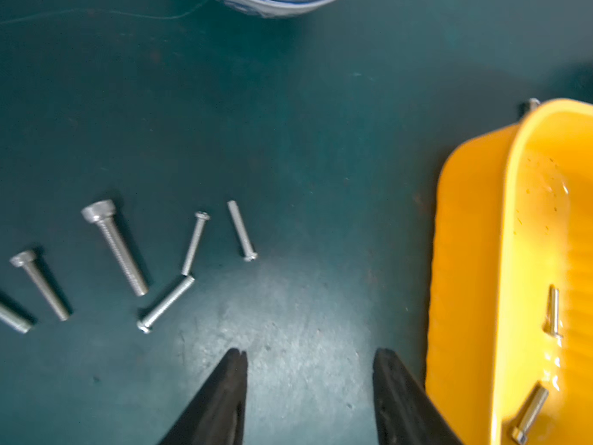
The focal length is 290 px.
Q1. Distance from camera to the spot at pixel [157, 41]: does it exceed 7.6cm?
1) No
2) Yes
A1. 2

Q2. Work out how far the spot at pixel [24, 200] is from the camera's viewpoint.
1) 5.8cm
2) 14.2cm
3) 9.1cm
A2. 2

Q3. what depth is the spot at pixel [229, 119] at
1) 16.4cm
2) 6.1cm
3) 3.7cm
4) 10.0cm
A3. 1

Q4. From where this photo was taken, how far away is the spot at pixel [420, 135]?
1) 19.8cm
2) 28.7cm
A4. 1

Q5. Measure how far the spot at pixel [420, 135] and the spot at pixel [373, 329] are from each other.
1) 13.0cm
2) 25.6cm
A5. 1

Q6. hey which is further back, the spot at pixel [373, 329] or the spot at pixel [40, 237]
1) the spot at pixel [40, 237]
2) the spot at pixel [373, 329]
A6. 2

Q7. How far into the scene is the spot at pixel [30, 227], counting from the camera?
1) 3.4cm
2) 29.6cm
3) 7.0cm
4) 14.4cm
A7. 4

